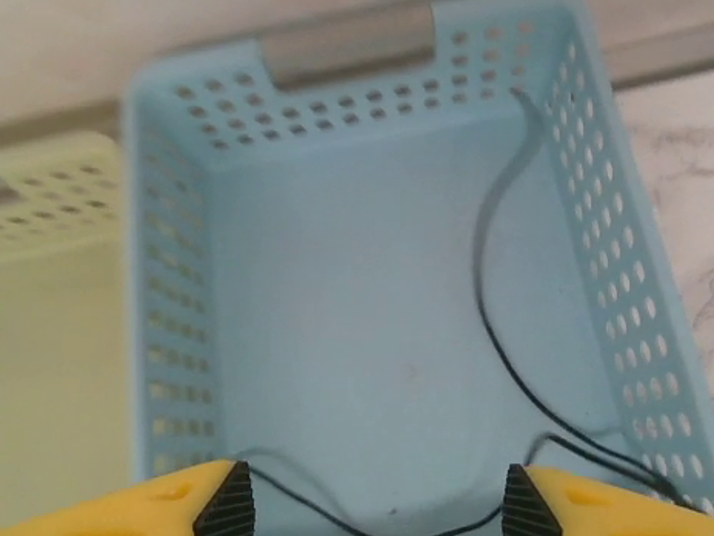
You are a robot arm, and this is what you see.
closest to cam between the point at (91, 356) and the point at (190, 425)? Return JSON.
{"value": "point at (190, 425)"}
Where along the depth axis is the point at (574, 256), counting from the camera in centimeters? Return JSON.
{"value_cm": 30.4}
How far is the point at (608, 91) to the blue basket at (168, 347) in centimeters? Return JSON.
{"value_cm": 21.5}
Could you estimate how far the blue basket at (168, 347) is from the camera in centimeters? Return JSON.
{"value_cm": 26.7}
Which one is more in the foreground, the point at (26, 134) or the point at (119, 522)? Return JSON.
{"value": "point at (119, 522)"}
